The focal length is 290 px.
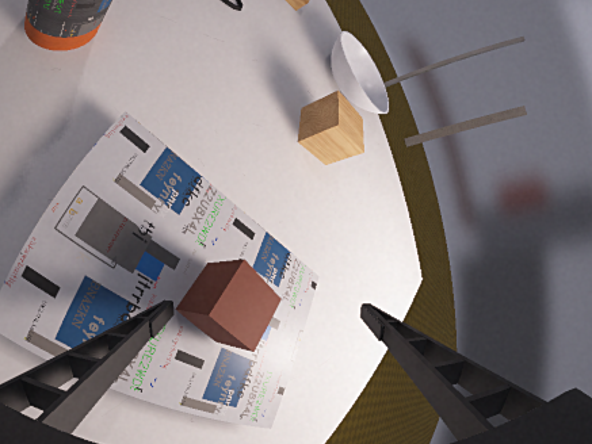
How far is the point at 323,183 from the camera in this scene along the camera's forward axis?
34.3 cm

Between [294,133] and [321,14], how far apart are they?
14.41 inches

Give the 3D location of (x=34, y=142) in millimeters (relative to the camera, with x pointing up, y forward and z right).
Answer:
(50, 116, -153)

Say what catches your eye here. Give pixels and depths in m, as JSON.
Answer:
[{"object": "cube", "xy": [230, 303], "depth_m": 0.145}, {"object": "bowl", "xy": [362, 73], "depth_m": 0.494}, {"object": "book", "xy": [146, 256], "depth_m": 0.149}, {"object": "block", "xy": [331, 129], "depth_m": 0.290}]

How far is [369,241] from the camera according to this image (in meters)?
0.416

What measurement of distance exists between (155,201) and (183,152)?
0.059 meters

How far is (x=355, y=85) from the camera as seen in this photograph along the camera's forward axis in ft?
1.283

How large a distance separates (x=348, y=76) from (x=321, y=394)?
16.65 inches

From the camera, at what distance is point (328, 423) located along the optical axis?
28.4cm

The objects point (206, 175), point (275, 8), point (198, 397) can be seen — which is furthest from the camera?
point (275, 8)

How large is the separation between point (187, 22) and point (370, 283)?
0.397m

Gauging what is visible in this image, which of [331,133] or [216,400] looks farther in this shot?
[331,133]

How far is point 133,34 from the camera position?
0.573ft

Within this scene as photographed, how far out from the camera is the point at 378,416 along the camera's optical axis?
1796 millimetres

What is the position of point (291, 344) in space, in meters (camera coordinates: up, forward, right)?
(-0.104, 0.230, -0.002)

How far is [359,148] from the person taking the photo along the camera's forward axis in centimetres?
31.4

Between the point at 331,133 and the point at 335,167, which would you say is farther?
the point at 335,167

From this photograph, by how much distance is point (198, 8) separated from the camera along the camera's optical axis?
234mm
